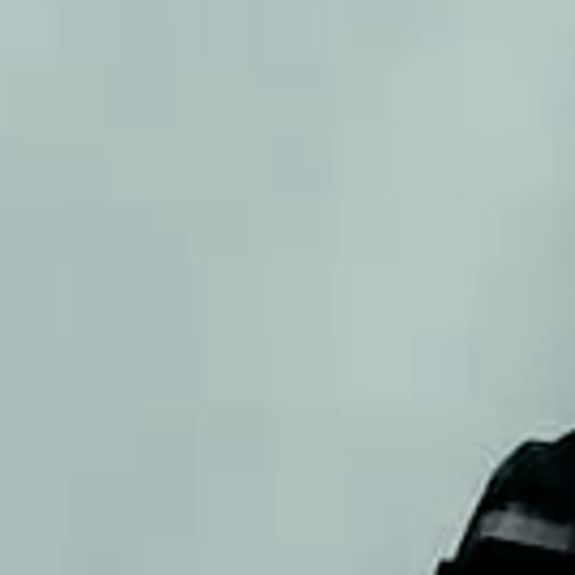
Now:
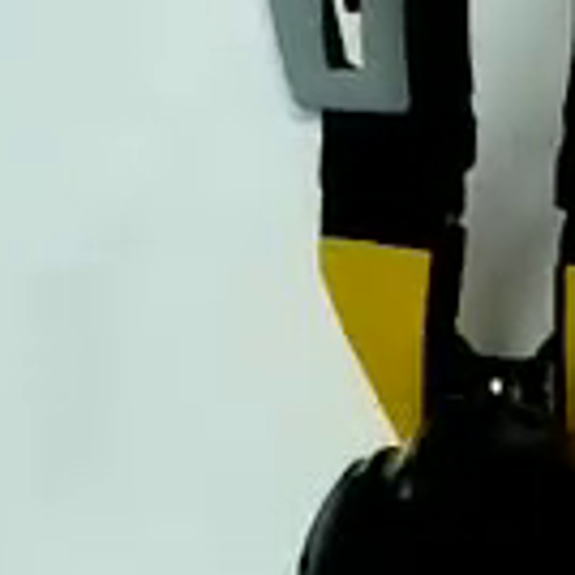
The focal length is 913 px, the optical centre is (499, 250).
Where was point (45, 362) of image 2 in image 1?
[259, 352]
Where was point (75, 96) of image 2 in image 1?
[307, 167]
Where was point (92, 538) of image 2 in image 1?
[274, 479]
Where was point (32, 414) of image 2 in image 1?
[242, 386]
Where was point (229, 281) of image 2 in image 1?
[413, 319]
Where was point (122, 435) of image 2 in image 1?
[313, 412]
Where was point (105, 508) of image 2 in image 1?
[289, 460]
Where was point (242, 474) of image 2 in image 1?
[401, 452]
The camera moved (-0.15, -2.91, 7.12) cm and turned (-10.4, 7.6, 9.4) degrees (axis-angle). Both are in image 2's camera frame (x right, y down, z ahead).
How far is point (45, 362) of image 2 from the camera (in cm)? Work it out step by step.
Match in image 1: (259, 352)
Lens distortion: too large to triangulate
Estimated depth ~ 19.6 cm
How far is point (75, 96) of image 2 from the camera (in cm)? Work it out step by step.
Match in image 1: (307, 167)
Lens distortion: too large to triangulate
Estimated depth ~ 23.7 cm
